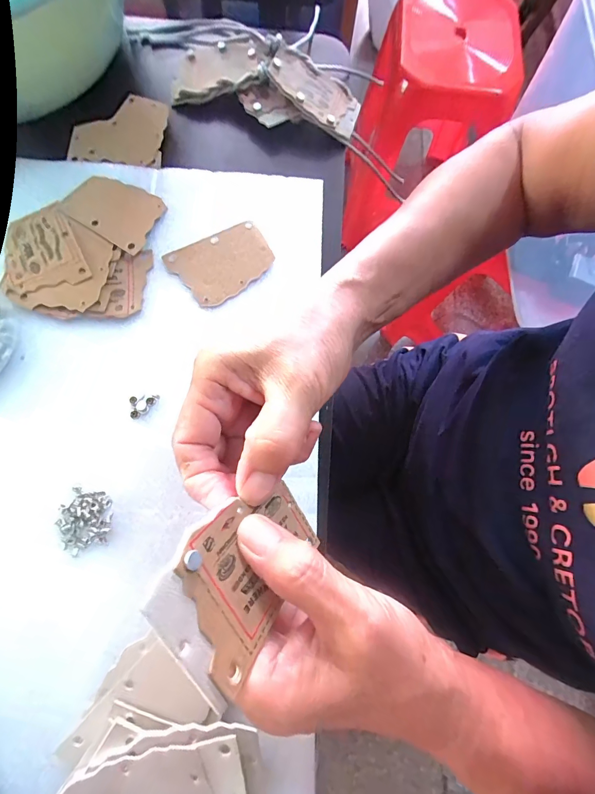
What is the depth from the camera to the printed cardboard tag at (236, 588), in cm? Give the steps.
Opposite edges: (300, 508), (211, 677)
True size across the view ≈ 8.3 cm
Size in the image = √((300 - 211)² + (677 - 508)²) = 191 px
Focal length ≈ 350 px
Depth = focal length × true size / size in the image = 350 × 8.3 / 191 = 15.2 cm
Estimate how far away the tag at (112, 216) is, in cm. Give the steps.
Opposite edges: (63, 199), (143, 247)
True size across the view ≈ 7.5 cm
Size in the image = √((143 - 63)² + (247 - 199)²) = 93 px
Depth = focal length × true size / size in the image = 350 × 7.5 / 93 = 28.2 cm
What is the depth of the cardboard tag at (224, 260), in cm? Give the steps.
Opposite edges: (183, 284), (265, 239)
True size across the view ≈ 7.3 cm
Size in the image = √((265 - 183)² + (284 - 239)²) = 94 px
Depth = focal length × true size / size in the image = 350 × 7.3 / 94 = 27.2 cm
